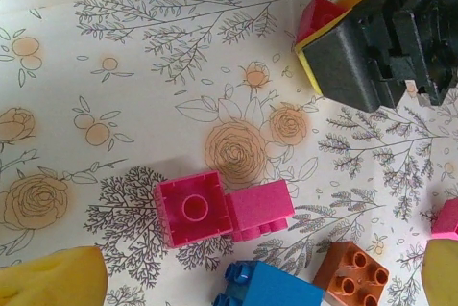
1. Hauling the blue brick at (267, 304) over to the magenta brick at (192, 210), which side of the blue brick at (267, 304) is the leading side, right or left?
left
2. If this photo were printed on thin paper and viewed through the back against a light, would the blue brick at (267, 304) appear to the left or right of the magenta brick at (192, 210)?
left
